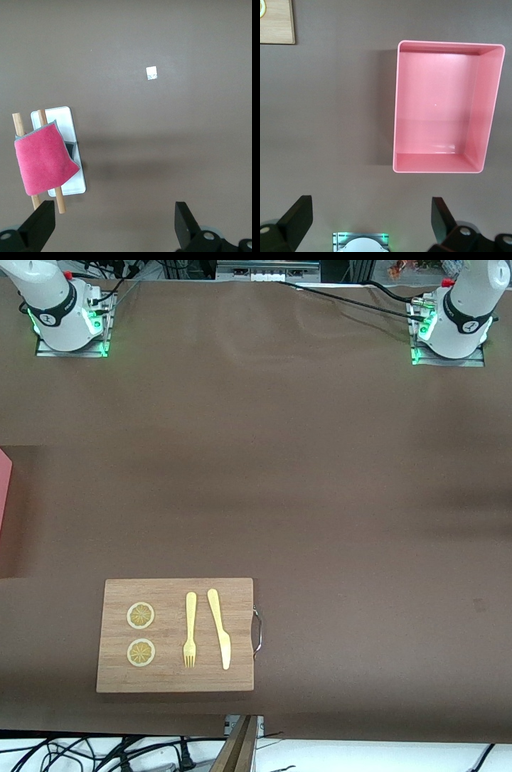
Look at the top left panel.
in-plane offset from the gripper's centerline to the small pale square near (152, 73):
Right: 0.068 metres; up: 0.169 metres
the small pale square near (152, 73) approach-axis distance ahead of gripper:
0.363 metres
